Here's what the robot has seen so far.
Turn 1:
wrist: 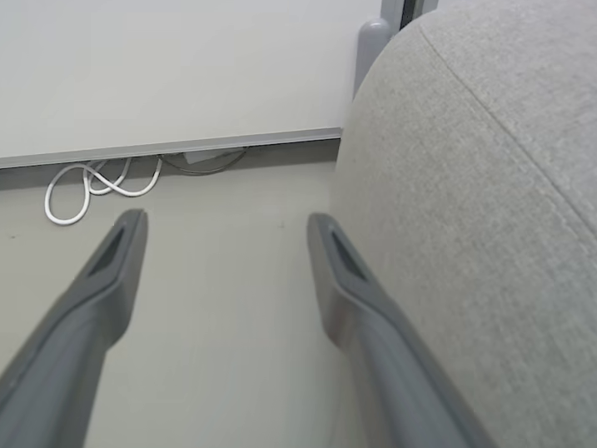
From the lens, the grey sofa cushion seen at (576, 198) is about 15cm away.
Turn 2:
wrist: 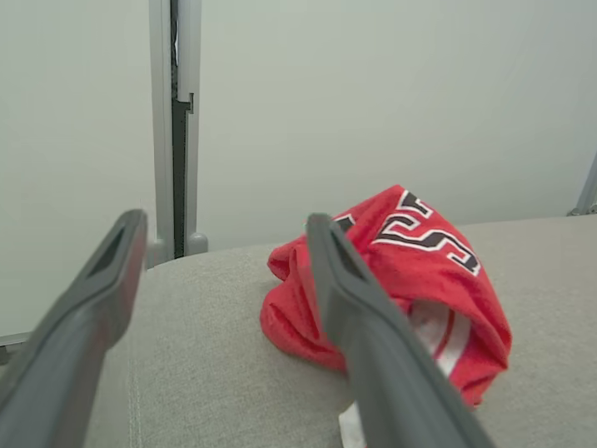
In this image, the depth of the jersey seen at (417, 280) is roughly 22cm.
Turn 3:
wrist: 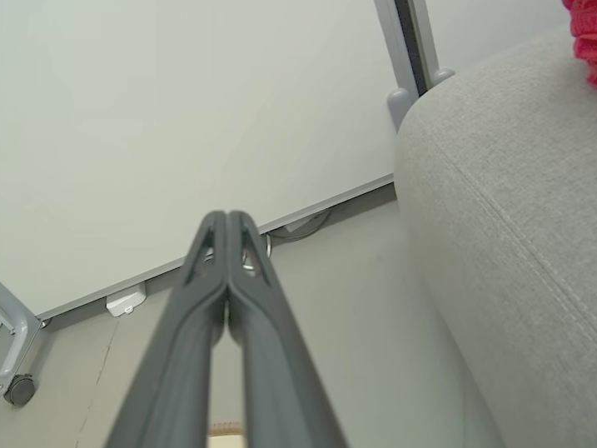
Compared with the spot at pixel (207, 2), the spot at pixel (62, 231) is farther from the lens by 19cm.
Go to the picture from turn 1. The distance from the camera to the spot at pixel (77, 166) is 69cm.
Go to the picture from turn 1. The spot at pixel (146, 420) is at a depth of 40cm.
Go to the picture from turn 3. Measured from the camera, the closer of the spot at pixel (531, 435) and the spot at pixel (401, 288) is the spot at pixel (531, 435).
